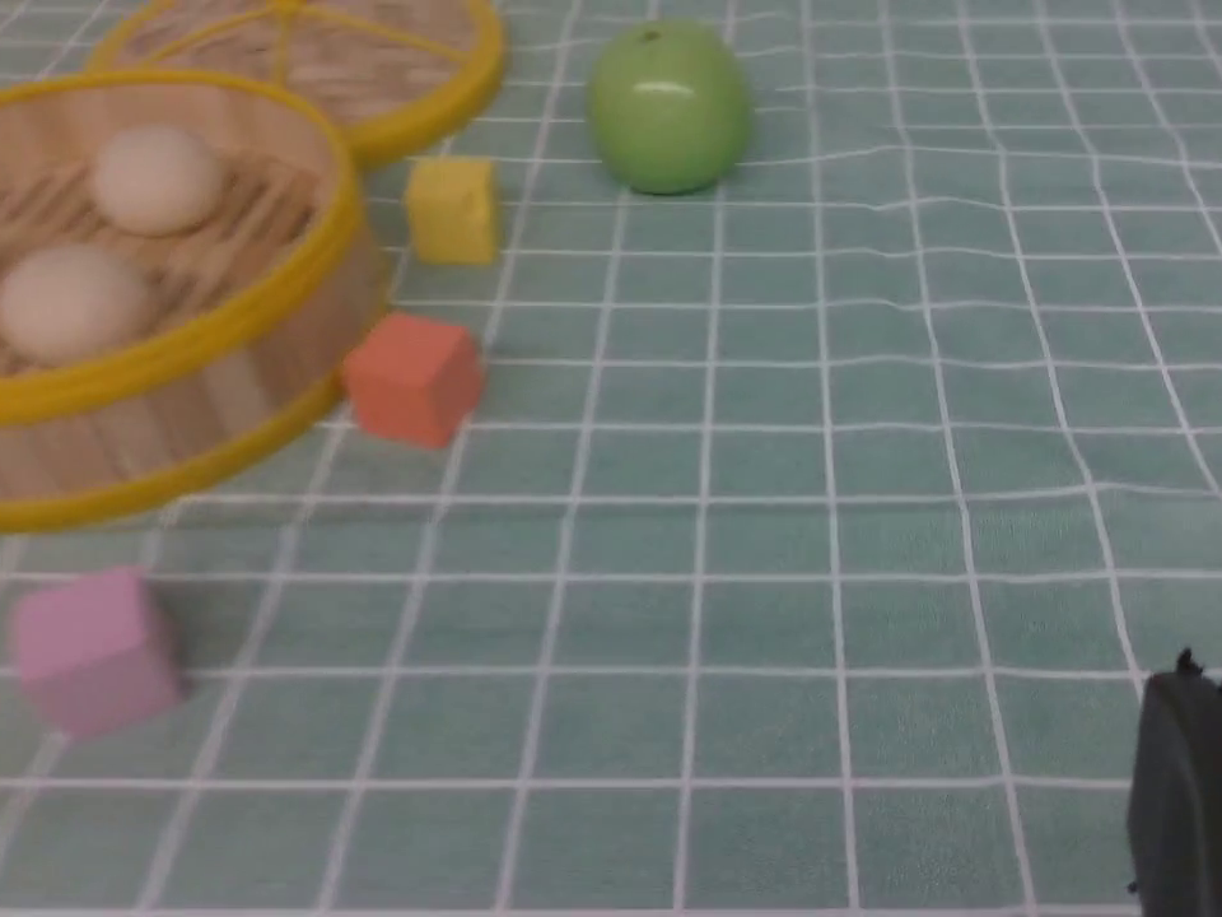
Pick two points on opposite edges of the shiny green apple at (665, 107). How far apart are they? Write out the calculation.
True span ≈ 7.8 cm
Edges: (592, 132), (745, 81)
Apparent span = √((745 - 592)² + (132 - 81)²) = 161 px
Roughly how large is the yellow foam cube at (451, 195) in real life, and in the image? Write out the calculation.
True span ≈ 5.0 cm
Edges: (451, 157), (451, 263)
Apparent span = 263 - 157 = 106 px
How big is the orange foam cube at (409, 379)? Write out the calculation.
True span ≈ 5.3 cm
Edges: (344, 363), (478, 396)
Apparent span = √((478 - 344)² + (396 - 363)²) = 138 px
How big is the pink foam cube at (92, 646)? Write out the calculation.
True span ≈ 4.8 cm
Edges: (71, 581), (119, 728)
Apparent span = √((119 - 71)² + (728 - 581)²) = 155 px
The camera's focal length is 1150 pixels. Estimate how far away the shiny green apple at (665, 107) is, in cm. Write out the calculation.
Depth = focal length × true span / apparent span = 1150 × 7.8 / 161 = 55.7 cm
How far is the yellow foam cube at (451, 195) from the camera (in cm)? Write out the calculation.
Depth = focal length × true span / apparent span = 1150 × 5.0 / 106 = 54.2 cm
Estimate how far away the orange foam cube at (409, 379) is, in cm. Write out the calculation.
Depth = focal length × true span / apparent span = 1150 × 5.3 / 138 = 44.2 cm
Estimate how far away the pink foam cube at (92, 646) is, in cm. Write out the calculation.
Depth = focal length × true span / apparent span = 1150 × 4.8 / 155 = 35.6 cm
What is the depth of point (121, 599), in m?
0.35
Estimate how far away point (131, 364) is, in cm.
38.8
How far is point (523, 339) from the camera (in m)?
0.51
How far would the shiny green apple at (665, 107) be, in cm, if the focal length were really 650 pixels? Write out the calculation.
Depth = focal length × true span / apparent span = 650 × 7.8 / 161 = 31.5 cm
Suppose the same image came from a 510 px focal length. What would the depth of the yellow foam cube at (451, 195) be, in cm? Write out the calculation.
Depth = focal length × true span / apparent span = 510 × 5.0 / 106 = 24.1 cm
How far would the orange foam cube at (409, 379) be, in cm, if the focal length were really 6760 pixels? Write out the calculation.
Depth = focal length × true span / apparent span = 6760 × 5.3 / 138 = 259.6 cm
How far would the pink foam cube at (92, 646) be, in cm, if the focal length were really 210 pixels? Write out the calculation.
Depth = focal length × true span / apparent span = 210 × 4.8 / 155 = 6.5 cm
